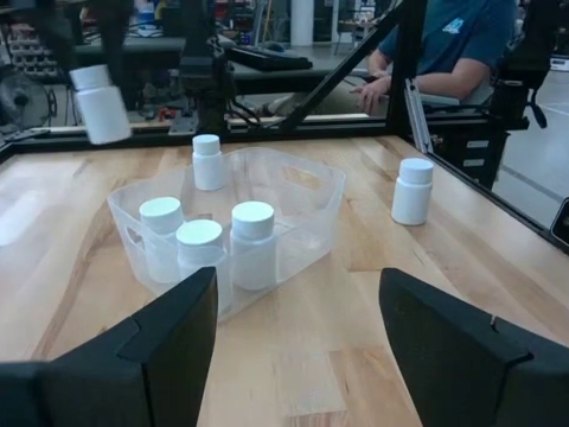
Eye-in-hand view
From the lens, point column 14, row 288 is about 347 mm away.
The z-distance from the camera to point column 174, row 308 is 76 mm.
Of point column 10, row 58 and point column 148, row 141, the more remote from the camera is point column 10, row 58.
